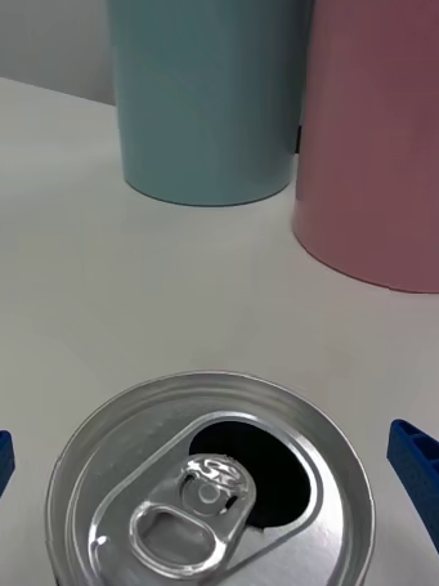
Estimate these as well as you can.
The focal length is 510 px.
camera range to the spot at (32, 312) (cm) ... 28.2
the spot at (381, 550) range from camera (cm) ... 17.8
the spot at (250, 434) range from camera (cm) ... 9.4
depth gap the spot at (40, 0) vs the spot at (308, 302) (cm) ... 110.8
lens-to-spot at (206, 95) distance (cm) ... 34.4
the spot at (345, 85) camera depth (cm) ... 26.9
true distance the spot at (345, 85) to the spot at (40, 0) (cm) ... 146.3
